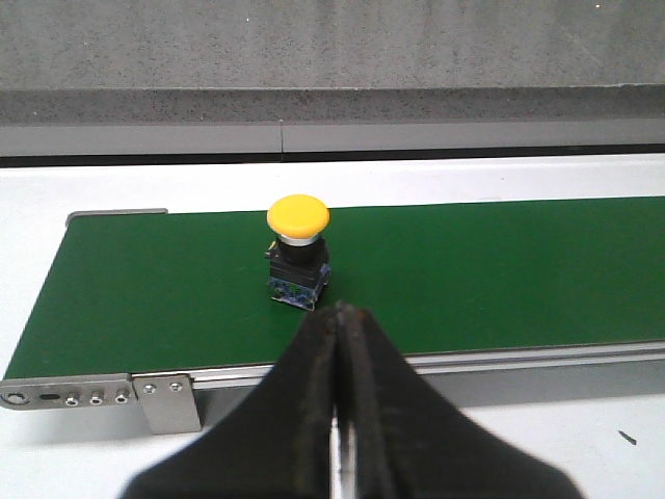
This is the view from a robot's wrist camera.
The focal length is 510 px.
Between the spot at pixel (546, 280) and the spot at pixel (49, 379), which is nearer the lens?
the spot at pixel (49, 379)

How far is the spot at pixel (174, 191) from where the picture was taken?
about 55.0 centimetres

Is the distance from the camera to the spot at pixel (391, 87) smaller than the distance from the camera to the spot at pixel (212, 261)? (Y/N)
N

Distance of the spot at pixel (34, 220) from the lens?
about 50.4 centimetres

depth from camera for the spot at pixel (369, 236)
about 41.0 centimetres

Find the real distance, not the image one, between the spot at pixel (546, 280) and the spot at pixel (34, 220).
about 47.0 centimetres

